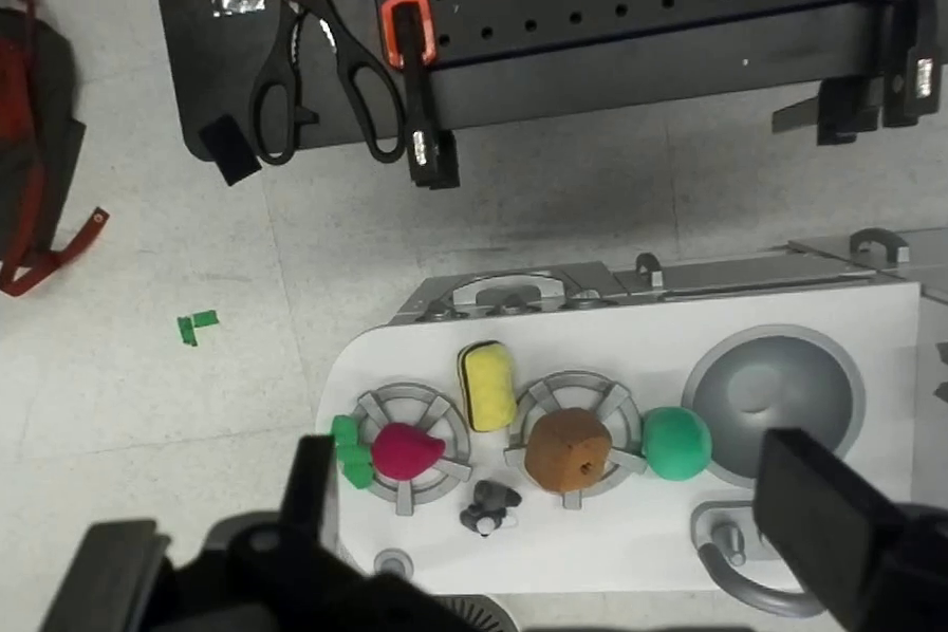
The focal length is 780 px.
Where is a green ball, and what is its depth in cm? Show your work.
Position in the image: (677, 440)
Edge pixels: (677, 407), (677, 480)
Span in the image = 480 - 407 = 73 px
Actual span ~ 6.9 cm
Distance from the camera = focal length * actual span / span in the image = 780 * 6.9 / 73 = 73.7 cm
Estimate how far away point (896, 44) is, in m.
0.421
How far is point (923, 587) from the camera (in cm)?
9.8
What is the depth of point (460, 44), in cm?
46.5
